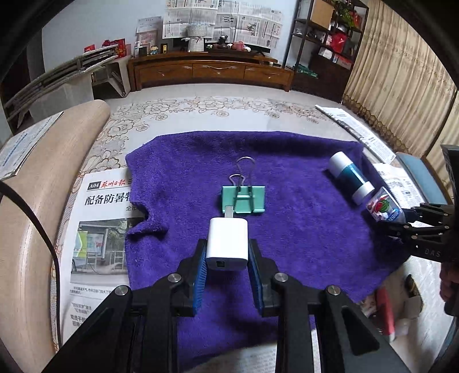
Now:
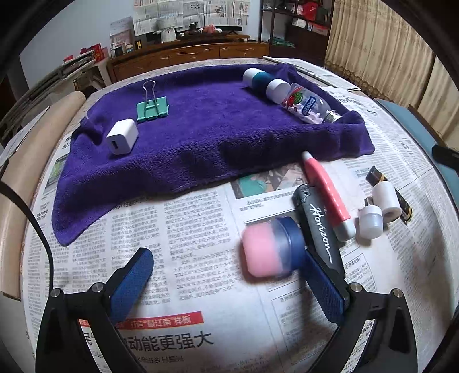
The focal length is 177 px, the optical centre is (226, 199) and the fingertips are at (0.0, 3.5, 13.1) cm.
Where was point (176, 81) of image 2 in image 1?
[256, 146]
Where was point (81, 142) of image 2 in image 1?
[148, 248]
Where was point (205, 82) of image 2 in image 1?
[284, 152]
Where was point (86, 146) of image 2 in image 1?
[156, 253]
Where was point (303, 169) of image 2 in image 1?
[375, 293]
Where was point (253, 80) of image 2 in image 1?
[342, 174]
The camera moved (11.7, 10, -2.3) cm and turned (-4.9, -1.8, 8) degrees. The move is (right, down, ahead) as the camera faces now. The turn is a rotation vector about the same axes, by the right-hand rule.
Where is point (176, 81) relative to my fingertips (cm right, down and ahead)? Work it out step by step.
Match in image 1: (256, 146)
Lens distortion: too large to triangulate
Depth by eye ≈ 23.3 cm
Right of the camera ≈ -8.1 cm
Down from the camera ≈ -19.3 cm
Offset = (right, down, depth) - fingertips = (-8.1, -19.3, 23.3) - (0.0, 3.5, 13.1) = (-8.1, -22.8, 10.2) cm
Is that point where the fingertips would close? no
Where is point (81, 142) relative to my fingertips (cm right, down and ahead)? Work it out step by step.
Match in image 1: (148, 248)
Lens distortion: too large to triangulate
Depth by eye ≈ 13.8 cm
Right of the camera ≈ -16.1 cm
Down from the camera ≈ -6.3 cm
Offset = (right, down, depth) - fingertips = (-16.1, -6.3, 13.8) - (0.0, 3.5, 13.1) = (-16.1, -9.8, 0.7) cm
Is that point where the fingertips would close? no
